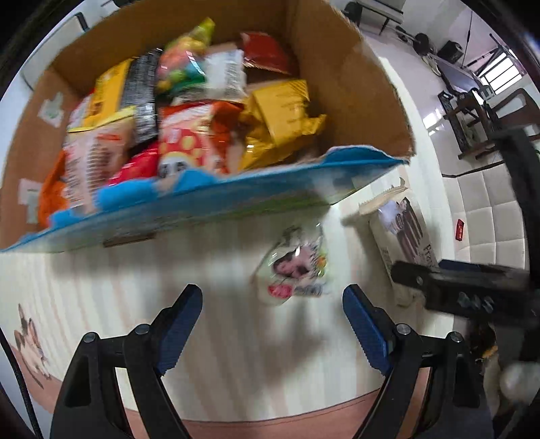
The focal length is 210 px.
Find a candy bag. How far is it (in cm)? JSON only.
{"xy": [293, 268], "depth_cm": 15.6}
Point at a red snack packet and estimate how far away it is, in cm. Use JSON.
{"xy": [263, 52], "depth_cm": 15.5}
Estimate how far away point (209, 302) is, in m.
0.164
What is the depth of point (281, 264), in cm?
15.6
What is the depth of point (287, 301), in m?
0.169
